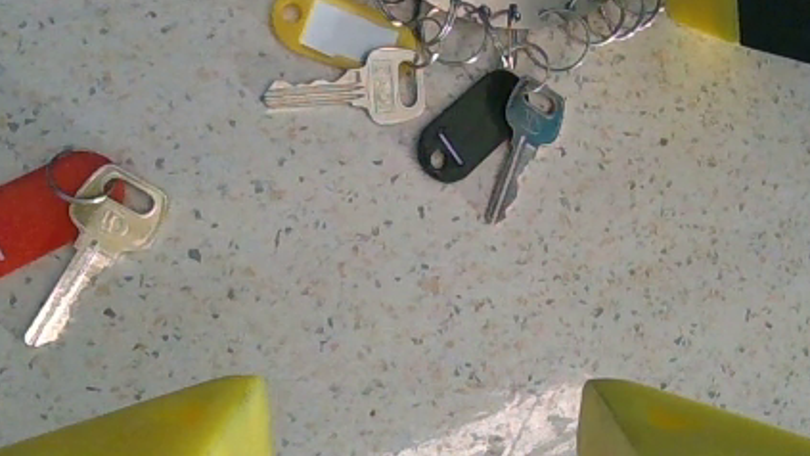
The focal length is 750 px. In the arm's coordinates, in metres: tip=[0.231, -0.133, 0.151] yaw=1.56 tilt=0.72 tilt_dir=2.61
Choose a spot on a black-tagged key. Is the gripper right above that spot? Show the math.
Black-tagged key: pixel (466, 133)
Spot straight below the gripper: (237, 316)
Error right in the picture: about 0.072 m
Error up in the picture: about 0.058 m
Picture right, in the arm's axes = (cos(yaw), sin(yaw)) = (cos(1.56), sin(1.56)) = (0.011, 1.000)
Picture up, in the arm's axes = (-sin(yaw), cos(yaw)) = (-1.000, 0.011)
Move = error right * picture right + error up * picture up = 0.072 * (0.011, 1.000) + 0.058 * (-1.000, 0.011) = (-0.057, 0.073) m
New position = tip + move = (0.231, -0.133) + (-0.057, 0.073) = (0.174, -0.060) m
Length of the move = sqrt((-0.057)^2 + 0.073^2) = 0.093 m
Lined up (within 0.02 m)? 0.093 >= 0.02, so no
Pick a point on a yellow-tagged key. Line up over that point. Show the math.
Yellow-tagged key: pixel (322, 25)
Spot straight below the gripper: (237, 316)
Error right in the picture: about 0.023 m
Error up in the picture: about 0.090 m
Picture right, in the arm's axes = (cos(yaw), sin(yaw)) = (cos(1.56), sin(1.56)) = (0.011, 1.000)
Picture up, in the arm's axes = (-sin(yaw), cos(yaw)) = (-1.000, 0.011)
Move = error right * picture right + error up * picture up = 0.023 * (0.011, 1.000) + 0.090 * (-1.000, 0.011) = (-0.090, 0.024) m
New position = tip + move = (0.231, -0.133) + (-0.090, 0.024) = (0.141, -0.109) m
Length of the move = sqrt((-0.090)^2 + 0.024^2) = 0.093 m
Lined up to begin with (within 0.02 m)? 0.093 >= 0.02, so no
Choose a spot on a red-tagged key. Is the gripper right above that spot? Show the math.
Red-tagged key: pixel (12, 227)
Spot straight below the gripper: (237, 316)
Error right in the picture: about -0.062 m
Error up in the picture: about 0.025 m
Picture right, in the arm's axes = (cos(yaw), sin(yaw)) = (cos(1.56), sin(1.56)) = (0.011, 1.000)
Picture up, in the arm's axes = (-sin(yaw), cos(yaw)) = (-1.000, 0.011)
Move = error right * picture right + error up * picture up = -0.062 * (0.011, 1.000) + 0.025 * (-1.000, 0.011) = (-0.026, -0.062) m
New position = tip + move = (0.231, -0.133) + (-0.026, -0.062) = (0.205, -0.195) m
Length of the move = sqrt((-0.026)^2 + (-0.062)^2) = 0.067 m
Lined up (within 0.02 m)? 0.067 >= 0.02, so no
